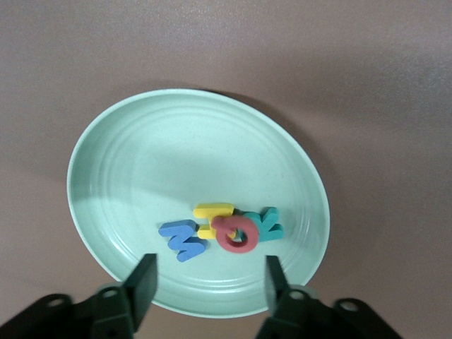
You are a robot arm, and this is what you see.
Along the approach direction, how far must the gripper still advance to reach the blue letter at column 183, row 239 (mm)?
About 68 mm, forward only.
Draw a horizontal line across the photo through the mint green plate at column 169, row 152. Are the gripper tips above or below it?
The gripper tips appear below the mint green plate at column 169, row 152 in the photo.
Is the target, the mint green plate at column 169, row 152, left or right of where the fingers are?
The mint green plate at column 169, row 152? left.
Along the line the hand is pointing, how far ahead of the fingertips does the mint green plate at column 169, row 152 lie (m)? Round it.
0.05 m along the approach axis.
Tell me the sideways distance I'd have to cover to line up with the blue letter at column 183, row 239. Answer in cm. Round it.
Just about 3 cm to the left.
